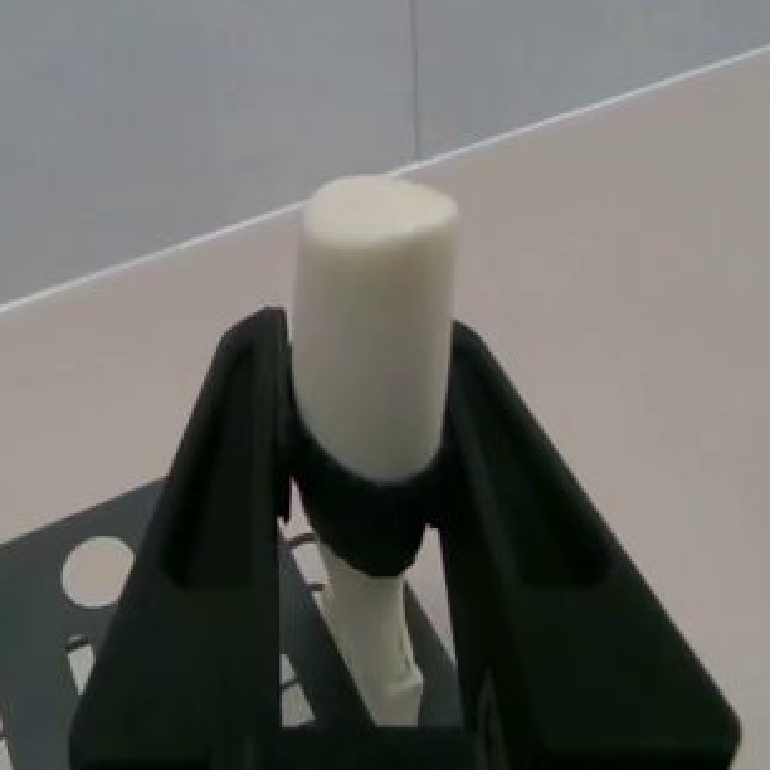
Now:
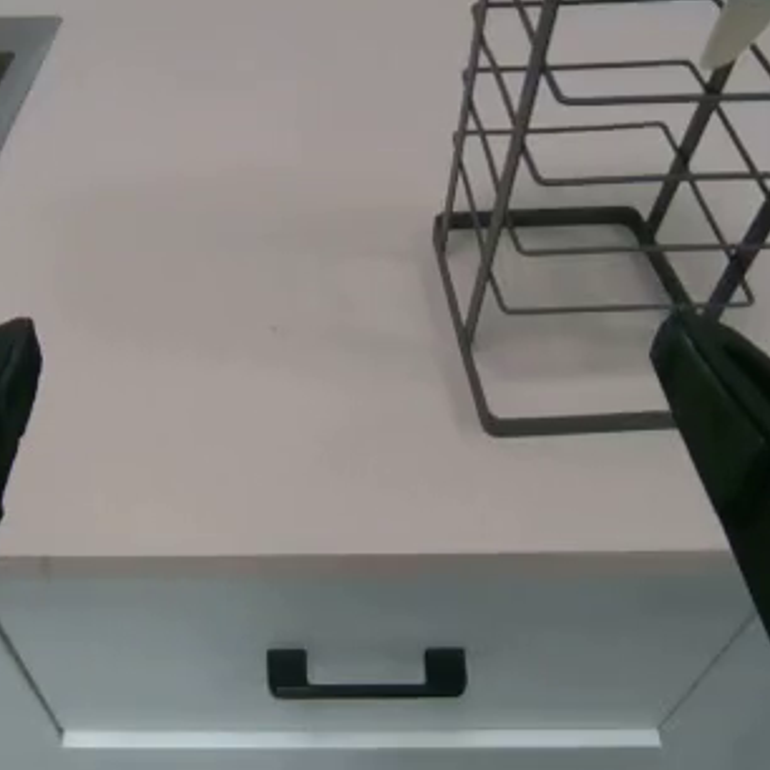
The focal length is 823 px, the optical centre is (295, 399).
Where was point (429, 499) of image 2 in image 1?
out of view
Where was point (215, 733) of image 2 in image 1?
out of view
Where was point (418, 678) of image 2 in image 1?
out of view
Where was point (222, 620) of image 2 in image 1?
out of view
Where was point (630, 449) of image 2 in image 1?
out of view
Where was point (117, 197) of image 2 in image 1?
out of view
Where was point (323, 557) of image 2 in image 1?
out of view
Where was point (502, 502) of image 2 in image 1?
out of view
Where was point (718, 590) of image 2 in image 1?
out of view
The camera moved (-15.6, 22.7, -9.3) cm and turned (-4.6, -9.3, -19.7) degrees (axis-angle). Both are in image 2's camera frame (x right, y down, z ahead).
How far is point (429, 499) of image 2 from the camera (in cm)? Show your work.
Match in image 1: out of view, so can't triangulate
Depth ≈ 34.9 cm
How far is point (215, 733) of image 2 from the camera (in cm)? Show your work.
Match in image 1: out of view, so can't triangulate
Depth ≈ 50.7 cm
